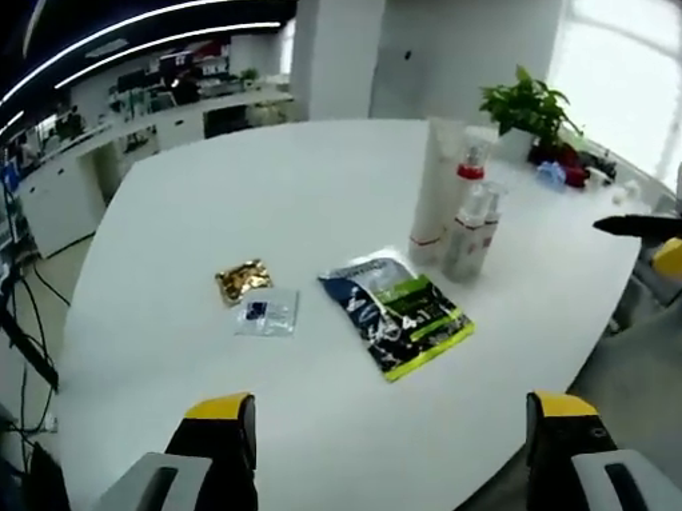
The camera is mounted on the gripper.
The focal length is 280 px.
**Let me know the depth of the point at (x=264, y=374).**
Approximately 23.4 cm.

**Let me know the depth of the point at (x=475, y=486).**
Approximately 14.4 cm.

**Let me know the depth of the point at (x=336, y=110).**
Approximately 269.0 cm.

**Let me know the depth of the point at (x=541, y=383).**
Approximately 21.2 cm.

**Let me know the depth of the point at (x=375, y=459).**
Approximately 17.3 cm.

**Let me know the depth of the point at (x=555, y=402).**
Approximately 6.8 cm.

